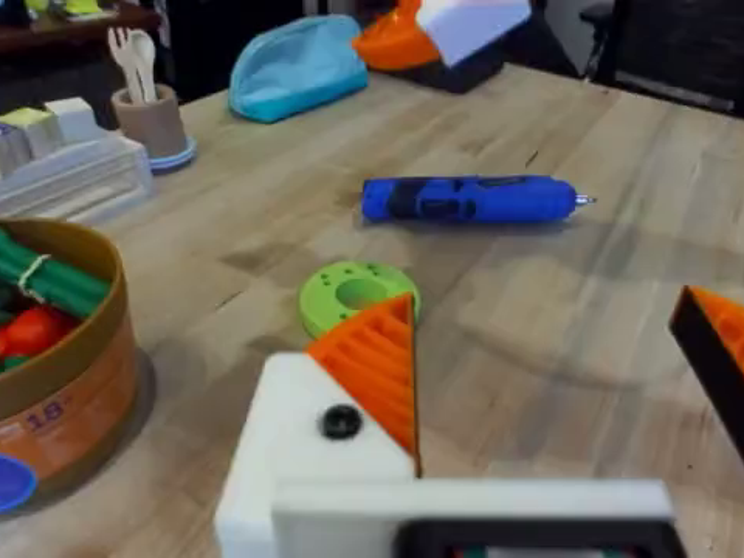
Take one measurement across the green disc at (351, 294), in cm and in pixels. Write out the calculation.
Real span ≈ 8.7 cm
Edge pixels: (299, 305), (413, 283)
Span in pixels = √((413 − 299)² + (305 − 283)²) = 116 px
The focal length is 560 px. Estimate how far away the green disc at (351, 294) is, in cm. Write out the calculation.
Distance = focal length × real span / span in pixels = 560 × 8.7 / 116 = 42.0 cm
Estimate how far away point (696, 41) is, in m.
1.58
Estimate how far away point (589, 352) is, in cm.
41.4
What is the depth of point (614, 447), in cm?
35.0
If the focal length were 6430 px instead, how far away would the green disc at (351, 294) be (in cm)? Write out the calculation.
Distance = focal length × real span / span in pixels = 6430 × 8.7 / 116 = 482.2 cm
